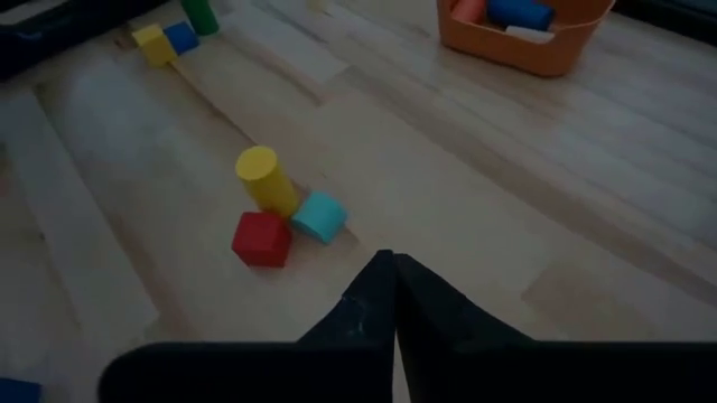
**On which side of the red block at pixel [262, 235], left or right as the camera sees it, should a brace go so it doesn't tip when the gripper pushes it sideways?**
left

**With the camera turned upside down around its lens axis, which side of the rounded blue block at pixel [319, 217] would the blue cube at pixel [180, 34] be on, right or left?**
right

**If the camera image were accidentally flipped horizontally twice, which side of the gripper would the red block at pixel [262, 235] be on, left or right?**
left

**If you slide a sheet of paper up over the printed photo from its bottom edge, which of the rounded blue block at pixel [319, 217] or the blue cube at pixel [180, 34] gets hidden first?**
the rounded blue block

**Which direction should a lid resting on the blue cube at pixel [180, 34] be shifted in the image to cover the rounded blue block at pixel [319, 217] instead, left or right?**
right

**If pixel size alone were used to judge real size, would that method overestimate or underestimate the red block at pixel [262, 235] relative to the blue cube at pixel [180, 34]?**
overestimate

